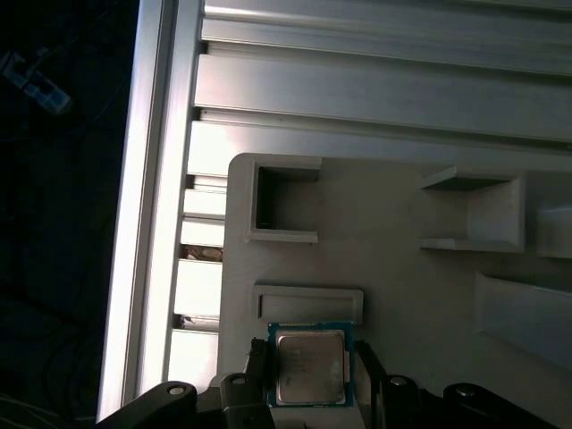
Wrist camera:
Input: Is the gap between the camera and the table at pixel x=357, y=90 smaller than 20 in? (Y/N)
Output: Y
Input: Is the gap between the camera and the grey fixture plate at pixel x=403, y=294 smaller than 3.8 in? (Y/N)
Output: N
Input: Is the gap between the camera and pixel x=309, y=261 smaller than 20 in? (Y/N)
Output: Y
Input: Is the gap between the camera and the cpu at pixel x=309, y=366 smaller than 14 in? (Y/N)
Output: Y
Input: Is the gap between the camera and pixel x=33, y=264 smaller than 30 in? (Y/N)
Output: N
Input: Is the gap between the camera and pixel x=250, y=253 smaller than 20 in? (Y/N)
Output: Y
